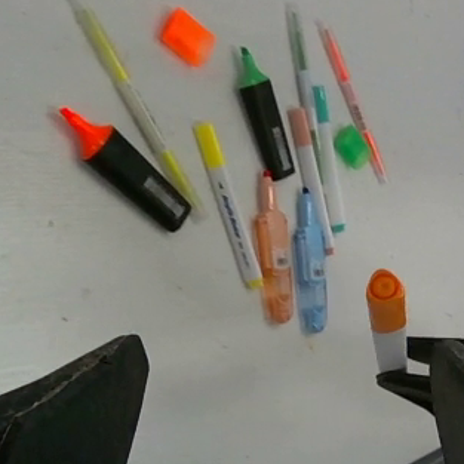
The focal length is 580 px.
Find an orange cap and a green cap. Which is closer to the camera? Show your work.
Orange cap: at (184, 34), depth ≈ 38.3 cm
Green cap: at (352, 146), depth ≈ 50.9 cm
Compare the depths: 38.3 < 50.9
Answer: orange cap
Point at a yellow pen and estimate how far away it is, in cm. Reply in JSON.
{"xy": [88, 20], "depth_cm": 34.5}
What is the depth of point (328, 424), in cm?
50.4
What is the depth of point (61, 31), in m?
0.335
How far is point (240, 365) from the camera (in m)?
0.433
